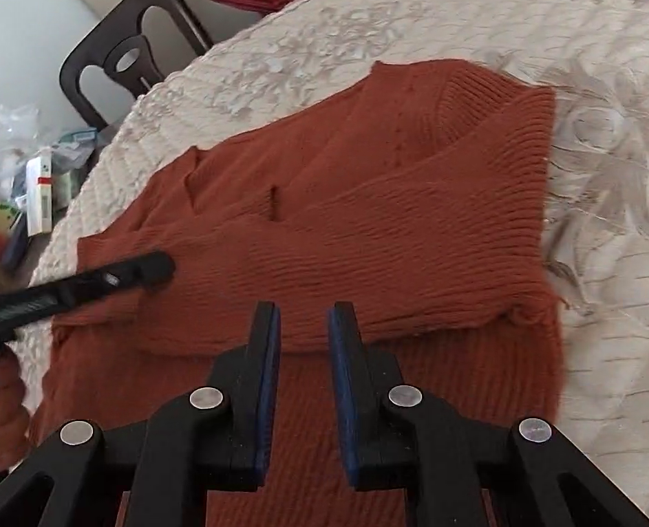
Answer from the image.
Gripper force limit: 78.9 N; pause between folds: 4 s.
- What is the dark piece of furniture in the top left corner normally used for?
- Sitting on
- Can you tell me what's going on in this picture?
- A black two-fingered gripper is held open over a rust-coloured knitted garment lying partly folded on a quilted cream cover, with a hand and a black tool at the left and a dark chair behind.
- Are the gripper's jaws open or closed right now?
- Open
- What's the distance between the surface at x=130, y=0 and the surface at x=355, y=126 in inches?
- 29.6 inches
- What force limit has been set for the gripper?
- 78.9 N
